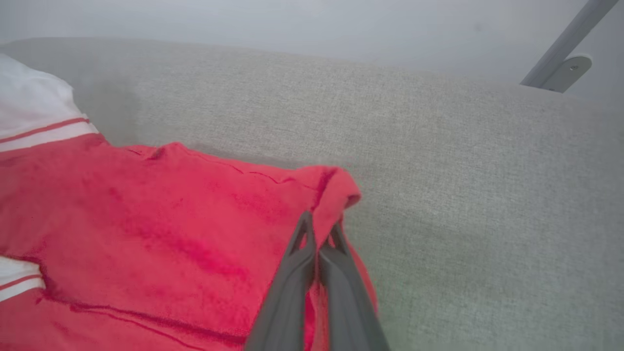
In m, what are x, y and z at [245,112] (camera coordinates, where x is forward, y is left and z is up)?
(0.247, 0.068, 0.062)

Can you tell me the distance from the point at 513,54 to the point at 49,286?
618mm

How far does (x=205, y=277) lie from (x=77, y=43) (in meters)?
0.44

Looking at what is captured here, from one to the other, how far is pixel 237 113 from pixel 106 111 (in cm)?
16.4

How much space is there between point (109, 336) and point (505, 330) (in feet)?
0.90

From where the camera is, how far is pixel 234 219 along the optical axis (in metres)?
0.18

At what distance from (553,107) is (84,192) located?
0.44 metres

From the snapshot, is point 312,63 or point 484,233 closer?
point 484,233

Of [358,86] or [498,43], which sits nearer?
[358,86]

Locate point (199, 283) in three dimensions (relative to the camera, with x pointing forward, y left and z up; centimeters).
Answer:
(16.5, 7.8, -7.7)

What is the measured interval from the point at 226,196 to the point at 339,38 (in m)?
0.36

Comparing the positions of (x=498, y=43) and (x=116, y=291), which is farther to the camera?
(x=498, y=43)

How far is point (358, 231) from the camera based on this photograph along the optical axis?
0.19m

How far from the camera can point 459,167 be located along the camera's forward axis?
0.668ft

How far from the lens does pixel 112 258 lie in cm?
17.8

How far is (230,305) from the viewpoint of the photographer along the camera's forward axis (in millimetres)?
156

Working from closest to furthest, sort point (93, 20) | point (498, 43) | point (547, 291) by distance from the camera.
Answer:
point (547, 291)
point (498, 43)
point (93, 20)

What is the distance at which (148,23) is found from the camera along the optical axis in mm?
470

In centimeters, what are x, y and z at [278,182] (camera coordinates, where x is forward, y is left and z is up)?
(18.4, 2.6, -0.7)

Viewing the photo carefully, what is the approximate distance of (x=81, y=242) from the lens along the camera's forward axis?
18.6 cm

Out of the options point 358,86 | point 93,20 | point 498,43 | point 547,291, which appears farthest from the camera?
point 93,20

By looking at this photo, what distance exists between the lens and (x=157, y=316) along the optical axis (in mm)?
160

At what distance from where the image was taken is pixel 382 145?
0.713ft
